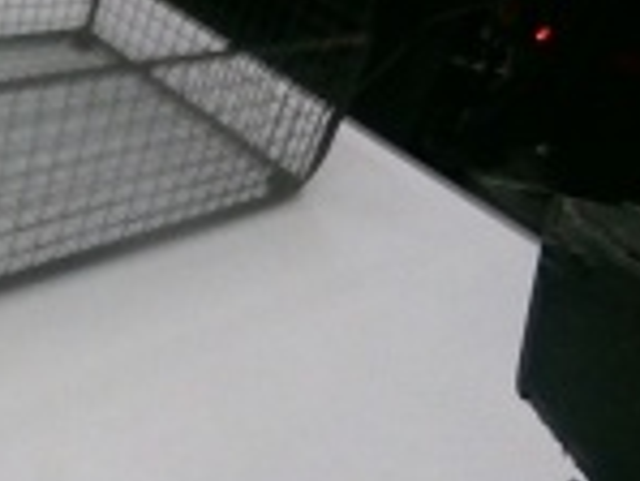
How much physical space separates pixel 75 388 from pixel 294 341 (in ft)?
0.362

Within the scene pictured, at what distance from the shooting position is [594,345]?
0.093 meters

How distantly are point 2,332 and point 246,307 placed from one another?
0.119 meters

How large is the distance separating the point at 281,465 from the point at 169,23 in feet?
1.340

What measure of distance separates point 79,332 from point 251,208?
154mm

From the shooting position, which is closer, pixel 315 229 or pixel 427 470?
pixel 427 470

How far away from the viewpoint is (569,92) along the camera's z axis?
2.197 m

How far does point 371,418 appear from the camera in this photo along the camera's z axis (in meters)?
0.400

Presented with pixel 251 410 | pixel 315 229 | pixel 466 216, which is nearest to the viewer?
pixel 251 410

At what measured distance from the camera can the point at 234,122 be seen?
576 millimetres

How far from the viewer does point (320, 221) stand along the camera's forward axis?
1.706 ft

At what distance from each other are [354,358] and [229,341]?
0.193 feet

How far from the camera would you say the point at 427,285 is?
503mm

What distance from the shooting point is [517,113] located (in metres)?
2.165

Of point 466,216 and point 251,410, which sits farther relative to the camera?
point 466,216

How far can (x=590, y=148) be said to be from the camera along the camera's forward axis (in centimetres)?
216.3

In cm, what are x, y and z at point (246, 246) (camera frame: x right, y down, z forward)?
(-3.8, 0.3, 47.3)

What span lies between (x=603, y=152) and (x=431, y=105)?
1.508 feet

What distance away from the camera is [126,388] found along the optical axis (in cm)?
35.9

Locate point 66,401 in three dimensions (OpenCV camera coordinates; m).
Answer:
(-0.094, 0.061, 0.341)

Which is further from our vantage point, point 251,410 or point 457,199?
point 457,199

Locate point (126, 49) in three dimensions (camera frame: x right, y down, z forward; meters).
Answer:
(-0.128, -0.127, 0.608)

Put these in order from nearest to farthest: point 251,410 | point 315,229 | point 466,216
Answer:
point 251,410 < point 315,229 < point 466,216
